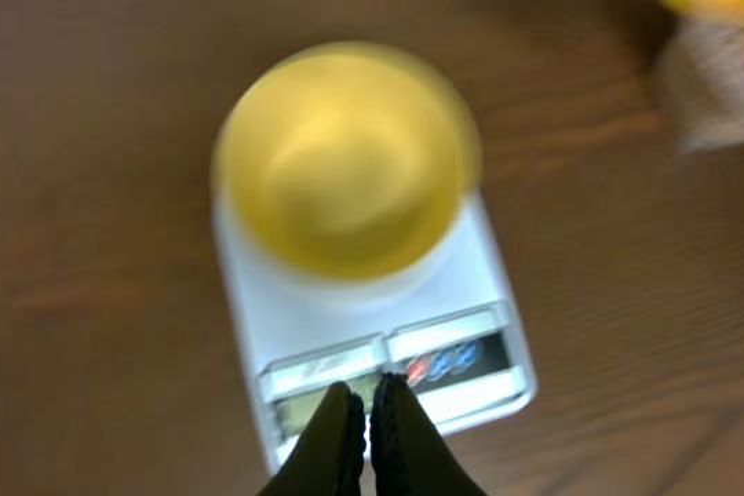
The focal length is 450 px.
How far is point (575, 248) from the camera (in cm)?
29.3
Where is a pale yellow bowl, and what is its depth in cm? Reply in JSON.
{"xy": [347, 159], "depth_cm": 25.3}
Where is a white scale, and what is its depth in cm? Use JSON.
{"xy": [440, 332], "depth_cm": 25.7}
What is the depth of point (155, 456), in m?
0.25
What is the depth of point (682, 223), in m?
0.30
